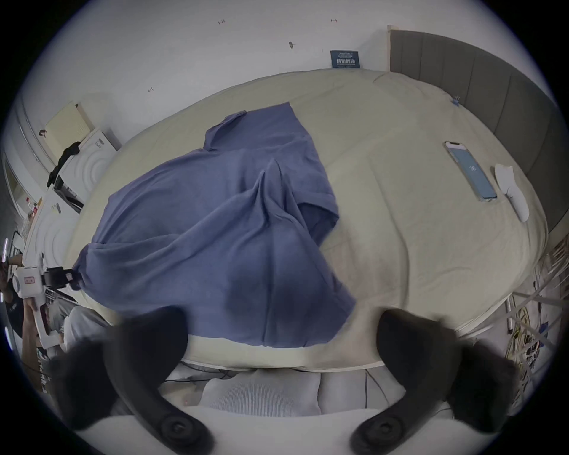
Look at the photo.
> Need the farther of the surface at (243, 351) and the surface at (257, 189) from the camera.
The surface at (257, 189).
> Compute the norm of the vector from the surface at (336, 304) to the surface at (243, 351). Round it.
Around 11cm.
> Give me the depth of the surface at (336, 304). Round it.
Around 15cm.
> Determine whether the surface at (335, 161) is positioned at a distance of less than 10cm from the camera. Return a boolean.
False
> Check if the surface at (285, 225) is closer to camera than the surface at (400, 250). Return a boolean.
False
